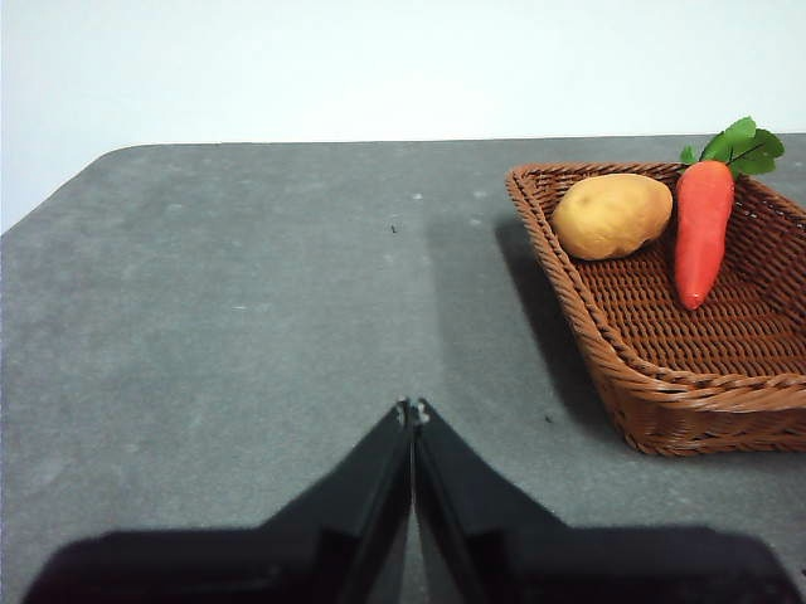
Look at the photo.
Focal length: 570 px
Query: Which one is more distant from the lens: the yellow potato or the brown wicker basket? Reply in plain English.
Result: The yellow potato.
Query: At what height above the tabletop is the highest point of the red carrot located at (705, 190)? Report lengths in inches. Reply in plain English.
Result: Its top is 2.9 inches up.
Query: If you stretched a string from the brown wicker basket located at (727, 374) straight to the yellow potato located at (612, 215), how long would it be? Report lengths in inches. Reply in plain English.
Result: About 5.3 inches, straight-line.
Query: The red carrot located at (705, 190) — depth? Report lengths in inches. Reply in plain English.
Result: About 16.5 inches.
